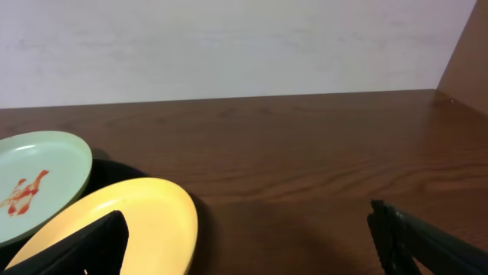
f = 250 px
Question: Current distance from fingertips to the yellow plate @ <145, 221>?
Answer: around 21.4 cm

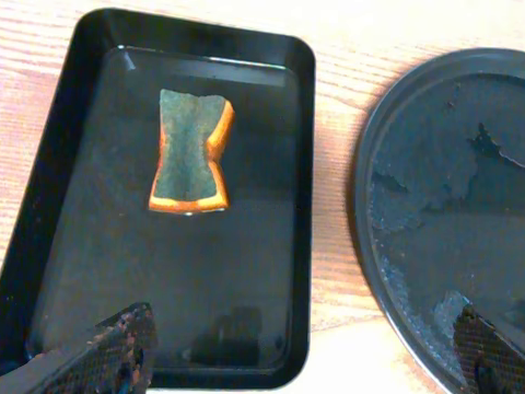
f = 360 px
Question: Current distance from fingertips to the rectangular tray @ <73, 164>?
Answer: around 25.8 cm

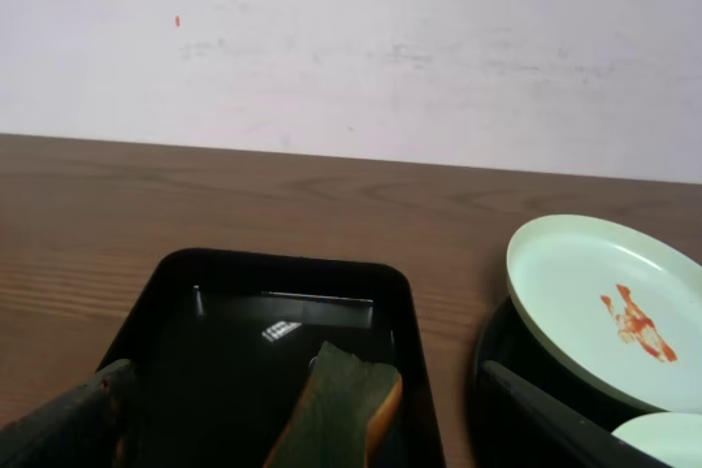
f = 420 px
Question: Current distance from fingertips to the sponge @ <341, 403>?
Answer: around 16.4 cm

